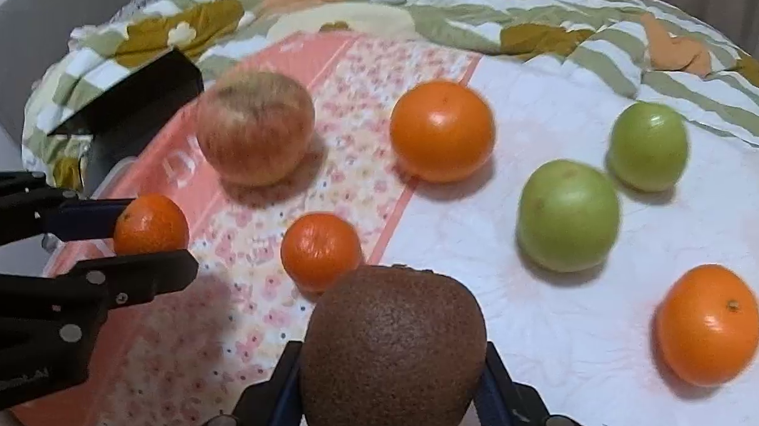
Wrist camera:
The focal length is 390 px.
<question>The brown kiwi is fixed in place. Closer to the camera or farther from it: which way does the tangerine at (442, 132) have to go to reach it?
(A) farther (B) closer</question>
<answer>B</answer>
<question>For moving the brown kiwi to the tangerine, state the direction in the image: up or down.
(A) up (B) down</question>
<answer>A</answer>
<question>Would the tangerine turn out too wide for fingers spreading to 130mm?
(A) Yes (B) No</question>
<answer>B</answer>
